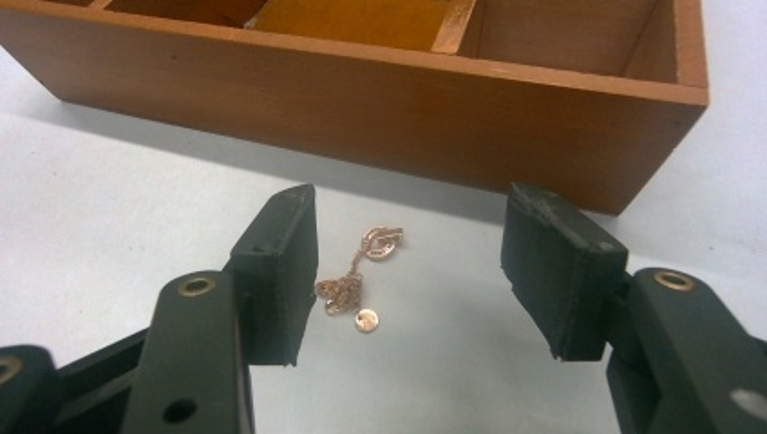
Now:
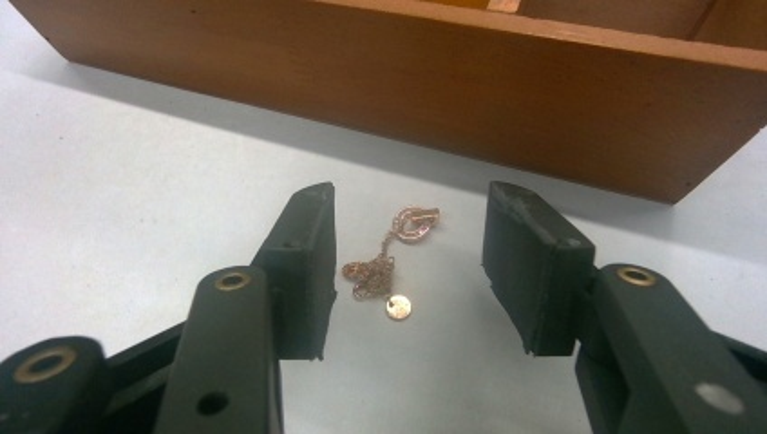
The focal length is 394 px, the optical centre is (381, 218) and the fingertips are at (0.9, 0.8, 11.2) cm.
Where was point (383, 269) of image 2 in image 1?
[352, 286]
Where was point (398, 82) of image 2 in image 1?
[360, 115]
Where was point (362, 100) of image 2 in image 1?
[330, 131]
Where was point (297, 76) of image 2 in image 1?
[271, 111]
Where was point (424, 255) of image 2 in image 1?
[390, 272]
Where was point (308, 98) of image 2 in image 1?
[282, 130]
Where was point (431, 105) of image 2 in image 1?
[391, 134]
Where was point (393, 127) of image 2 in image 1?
[360, 154]
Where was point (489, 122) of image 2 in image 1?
[444, 147]
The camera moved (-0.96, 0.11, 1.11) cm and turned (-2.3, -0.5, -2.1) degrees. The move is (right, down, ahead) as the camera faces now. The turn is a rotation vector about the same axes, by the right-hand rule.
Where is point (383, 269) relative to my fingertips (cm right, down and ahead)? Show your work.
Match in image 1: (352, 286)
Lens distortion: small
Corrected for the turn = (352, 286) rotated by (2.3, 0.5, 2.1) degrees = (353, 269)
Disparity in x = 353 - 383 = -30 px
Pixels from centre = 353 - 381 = -28 px
Depth = (focal length * move right - pixels from centre * move ahead) / disparity = (394 * (-0.96) - (-28) * 1.11) / (-30) = (-378.24 - (-31.08)) / (-30) = -347.16 / (-30) = 11.6 cm
Right of the camera = (x - centre x) * depth / focal length = (383 - 381) * 11.6 / 394 = 0.1 cm
Down from the camera = (y - centre y) * depth / focal length = (269 - 218) * 11.6 / 394 = 1.5 cm
From the fingertips = (right, down, depth) - fingertips = (0.1, 1.5, 11.6) - (0.9, 0.8, 11.2) = (-0.8, 0.7, 0.4) cm
If I closed now, would that point be between the fingertips? yes
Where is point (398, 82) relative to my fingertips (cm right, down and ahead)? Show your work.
Match in image 1: (360, 115)
Lens distortion: small
Corrected for the turn = (360, 115) rotated by (2.3, 0.5, 2.1) degrees = (367, 97)
Disparity in x = 367 - 398 = -31 px
Pixels from centre = 367 - 381 = -14 px
Depth = (focal length * move right - pixels from centre * move ahead) / disparity = (394 * (-0.96) - (-14) * 1.11) / (-31) = (-378.24 - (-15.54)) / (-31) = -362.7 / (-31) = 11.7 cm
Right of the camera = (x - centre x) * depth / focal length = (398 - 381) * 11.7 / 394 = 0.5 cm
Down from the camera = (y - centre y) * depth / focal length = (82 - 218) * 11.7 / 394 = -4.0 cm
From the fingertips = (right, down, depth) - fingertips = (0.5, -4.0, 11.7) - (0.9, 0.8, 11.2) = (-0.4, -4.8, 0.5) cm
If I closed now, would that point be between the fingertips? no
